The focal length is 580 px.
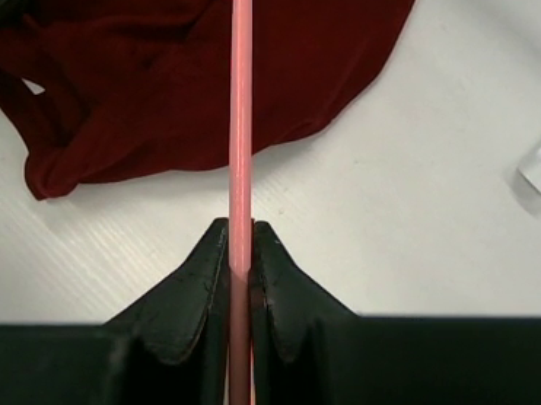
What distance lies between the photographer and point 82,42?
1.221 ft

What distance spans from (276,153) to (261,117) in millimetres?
40

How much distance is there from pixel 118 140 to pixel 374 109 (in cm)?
19.3

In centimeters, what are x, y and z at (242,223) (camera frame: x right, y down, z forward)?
(-0.6, 0.4, 11.9)

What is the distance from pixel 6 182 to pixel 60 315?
10.0cm

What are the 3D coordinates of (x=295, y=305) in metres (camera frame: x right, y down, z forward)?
(0.004, 0.016, 0.090)

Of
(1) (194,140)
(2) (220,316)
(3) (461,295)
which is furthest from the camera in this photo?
(3) (461,295)

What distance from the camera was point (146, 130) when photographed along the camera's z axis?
15.33 inches

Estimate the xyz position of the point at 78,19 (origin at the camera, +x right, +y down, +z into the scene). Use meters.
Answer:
(-0.136, -0.129, 0.389)

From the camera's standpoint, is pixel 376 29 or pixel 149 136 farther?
pixel 376 29

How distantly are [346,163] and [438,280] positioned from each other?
0.341 ft

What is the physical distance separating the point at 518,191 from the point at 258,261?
37.8 cm

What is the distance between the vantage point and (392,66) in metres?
0.451

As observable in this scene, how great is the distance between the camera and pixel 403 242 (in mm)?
419

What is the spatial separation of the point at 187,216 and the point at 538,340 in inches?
14.75

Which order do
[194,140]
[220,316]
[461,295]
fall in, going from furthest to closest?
[461,295] > [194,140] > [220,316]

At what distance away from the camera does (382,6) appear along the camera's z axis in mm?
446

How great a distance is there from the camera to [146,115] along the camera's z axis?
390mm

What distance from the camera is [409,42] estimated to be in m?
0.459

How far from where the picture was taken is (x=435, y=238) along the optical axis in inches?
16.65

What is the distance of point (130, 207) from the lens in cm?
39.8

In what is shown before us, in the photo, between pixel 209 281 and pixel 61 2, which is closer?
pixel 209 281

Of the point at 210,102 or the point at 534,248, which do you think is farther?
the point at 534,248
